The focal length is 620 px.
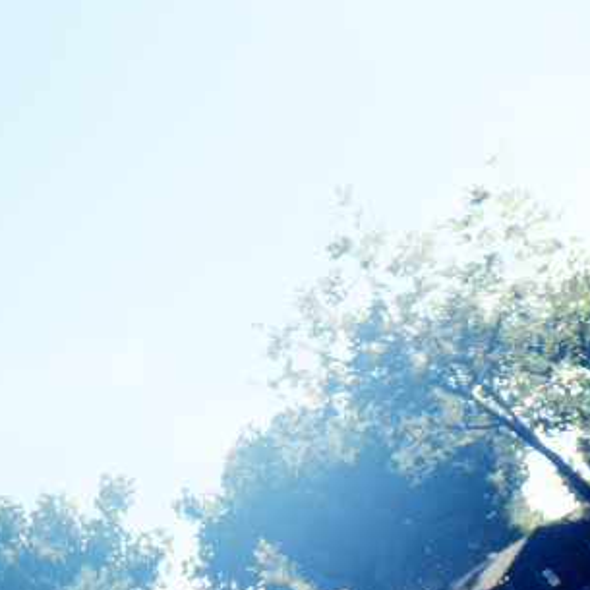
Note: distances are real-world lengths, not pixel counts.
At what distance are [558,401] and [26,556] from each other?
3757cm

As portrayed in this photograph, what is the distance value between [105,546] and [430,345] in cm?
3108

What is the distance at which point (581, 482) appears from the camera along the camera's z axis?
33.7 meters

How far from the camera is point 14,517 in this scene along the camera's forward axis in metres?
44.4

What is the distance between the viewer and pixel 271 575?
63920 millimetres

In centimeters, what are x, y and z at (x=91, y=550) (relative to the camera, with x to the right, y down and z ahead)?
(-1693, 2161, 4750)

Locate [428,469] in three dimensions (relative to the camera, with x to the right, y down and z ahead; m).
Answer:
(14.94, 21.25, 75.61)

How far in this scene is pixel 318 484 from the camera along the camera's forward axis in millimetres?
79826

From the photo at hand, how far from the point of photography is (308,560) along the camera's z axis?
7588 cm

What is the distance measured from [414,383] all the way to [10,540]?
113ft

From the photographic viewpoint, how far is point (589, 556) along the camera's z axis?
2350 inches

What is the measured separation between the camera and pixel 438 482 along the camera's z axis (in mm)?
78007

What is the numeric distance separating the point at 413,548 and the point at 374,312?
192 feet

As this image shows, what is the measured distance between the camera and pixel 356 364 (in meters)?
35.6

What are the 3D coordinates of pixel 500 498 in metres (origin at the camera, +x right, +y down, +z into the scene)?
(25.03, 26.64, 82.88)

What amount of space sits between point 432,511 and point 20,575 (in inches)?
2025

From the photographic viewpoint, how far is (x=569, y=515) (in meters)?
64.7

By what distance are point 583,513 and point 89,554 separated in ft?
151
